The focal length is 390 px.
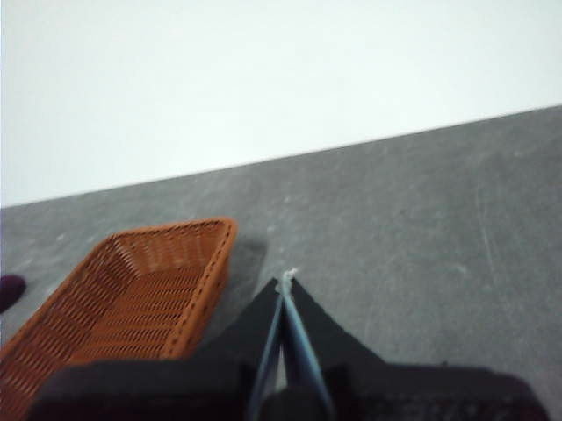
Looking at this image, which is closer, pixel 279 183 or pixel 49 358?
pixel 49 358

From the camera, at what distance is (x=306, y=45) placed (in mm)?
685

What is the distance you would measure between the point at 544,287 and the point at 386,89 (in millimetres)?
451

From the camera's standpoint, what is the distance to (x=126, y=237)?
0.519 meters

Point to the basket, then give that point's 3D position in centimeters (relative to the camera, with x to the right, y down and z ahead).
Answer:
[133, 294], at (-19.5, 10.8, 50.1)

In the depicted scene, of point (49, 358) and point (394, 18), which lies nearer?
point (49, 358)

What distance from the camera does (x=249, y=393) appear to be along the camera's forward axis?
7.0 cm

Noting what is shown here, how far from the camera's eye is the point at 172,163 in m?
0.831

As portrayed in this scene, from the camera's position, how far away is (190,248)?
50.8 centimetres

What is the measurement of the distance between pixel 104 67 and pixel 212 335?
22.56 inches

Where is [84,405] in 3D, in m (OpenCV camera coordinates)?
(-0.027, 0.026, 0.053)

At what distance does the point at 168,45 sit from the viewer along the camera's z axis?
0.708 m

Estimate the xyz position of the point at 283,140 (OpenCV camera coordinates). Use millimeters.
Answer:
(-10, -136, 780)

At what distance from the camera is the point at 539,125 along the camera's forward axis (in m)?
0.652

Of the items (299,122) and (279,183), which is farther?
(299,122)

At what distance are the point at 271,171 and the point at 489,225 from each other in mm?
404

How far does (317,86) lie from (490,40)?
29.2 cm

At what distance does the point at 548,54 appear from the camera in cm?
65.6
